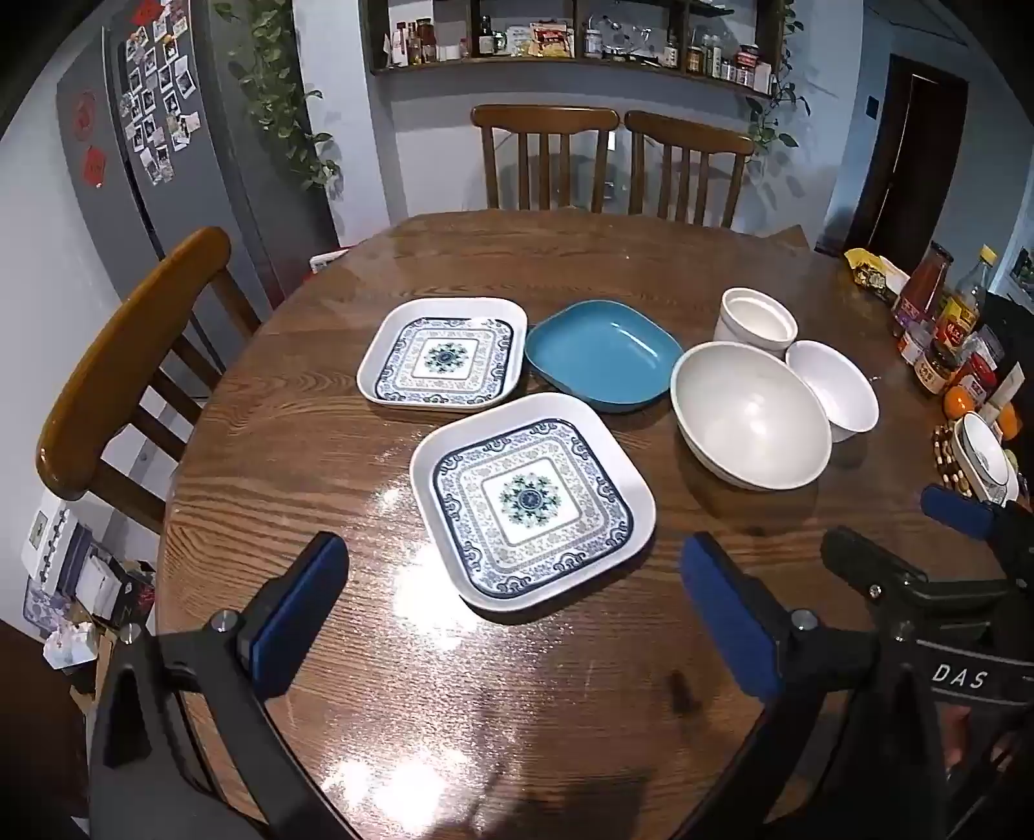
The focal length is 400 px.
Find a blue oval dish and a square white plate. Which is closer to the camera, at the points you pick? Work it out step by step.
Blue oval dish: at (605, 354), depth: about 36.1 cm
Square white plate: at (529, 494), depth: about 27.4 cm
Comparison: 27.4 < 36.1
Closer to the camera: square white plate
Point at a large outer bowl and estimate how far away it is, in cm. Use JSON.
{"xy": [751, 421], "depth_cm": 30.0}
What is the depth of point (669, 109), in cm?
95.3
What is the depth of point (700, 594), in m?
0.092
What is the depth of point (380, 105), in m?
0.928
